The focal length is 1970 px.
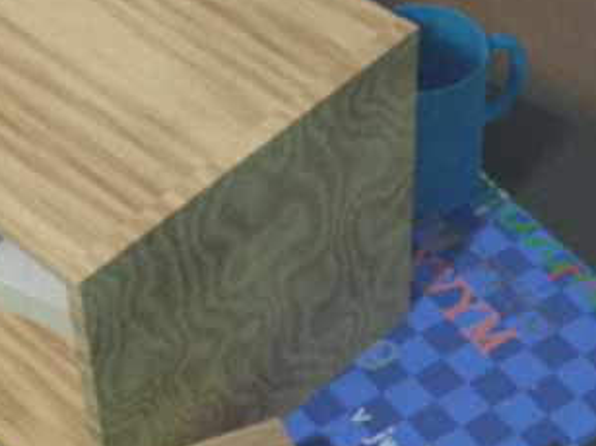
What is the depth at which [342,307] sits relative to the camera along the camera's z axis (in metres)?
1.152

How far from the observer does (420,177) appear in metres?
1.253

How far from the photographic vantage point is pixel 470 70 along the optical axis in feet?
4.153

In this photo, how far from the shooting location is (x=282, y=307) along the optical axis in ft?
3.601

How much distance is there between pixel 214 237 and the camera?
1004 mm

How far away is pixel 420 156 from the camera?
1.239 m

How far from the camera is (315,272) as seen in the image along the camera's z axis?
43.51 inches

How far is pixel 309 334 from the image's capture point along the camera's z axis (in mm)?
1139
